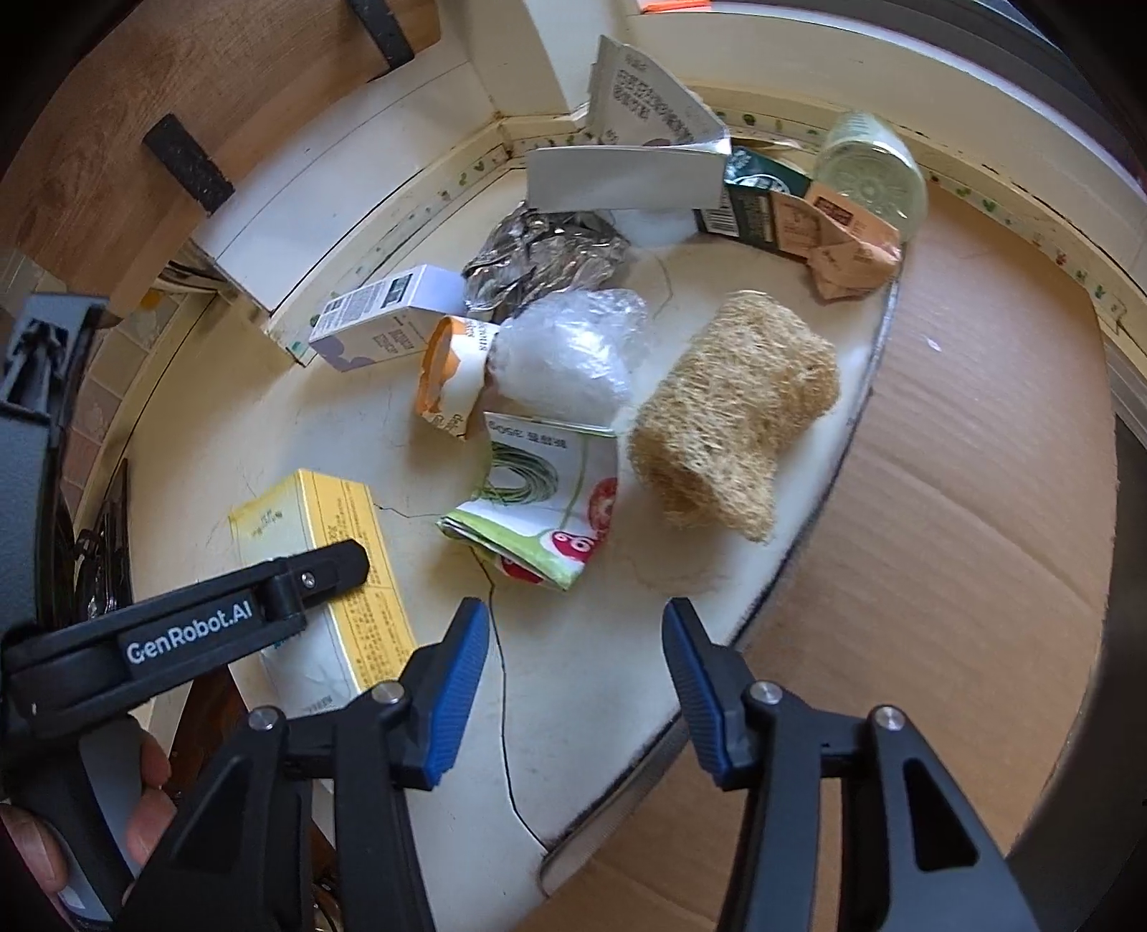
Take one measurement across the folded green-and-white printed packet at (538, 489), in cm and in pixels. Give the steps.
Real size ≈ 5.8 cm
Endpoints: (503, 573), (567, 424)
Size in pixels = √((567 - 503)² + (573 - 424)²) = 162 px
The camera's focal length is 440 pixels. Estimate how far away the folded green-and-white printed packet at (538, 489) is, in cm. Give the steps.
Distance = focal length · real size / size in pixels = 440 · 5.8 / 162 = 15.8 cm
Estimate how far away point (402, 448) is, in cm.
21.3
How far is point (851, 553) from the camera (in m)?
0.127
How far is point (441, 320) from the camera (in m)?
0.186
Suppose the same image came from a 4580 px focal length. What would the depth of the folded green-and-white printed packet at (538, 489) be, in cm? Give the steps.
Distance = focal length · real size / size in pixels = 4580 · 5.8 / 162 = 164.0 cm
